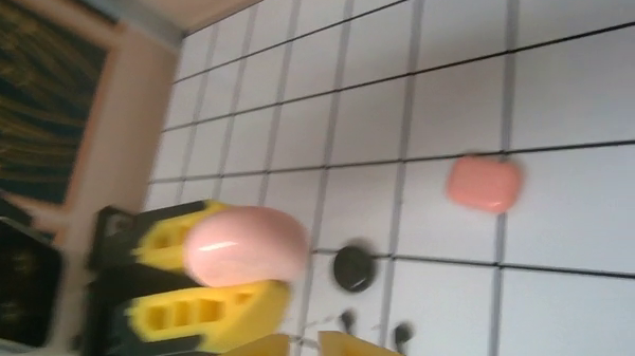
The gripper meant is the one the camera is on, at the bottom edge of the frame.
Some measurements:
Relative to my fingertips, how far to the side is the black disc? Right 55 mm
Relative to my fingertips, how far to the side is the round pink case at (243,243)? Left 21 mm
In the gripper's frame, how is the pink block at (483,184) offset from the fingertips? Right 156 mm; down 73 mm; forward 254 mm
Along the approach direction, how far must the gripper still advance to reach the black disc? 279 mm
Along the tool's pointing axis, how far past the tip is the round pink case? 60 mm
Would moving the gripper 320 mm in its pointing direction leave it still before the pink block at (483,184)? No
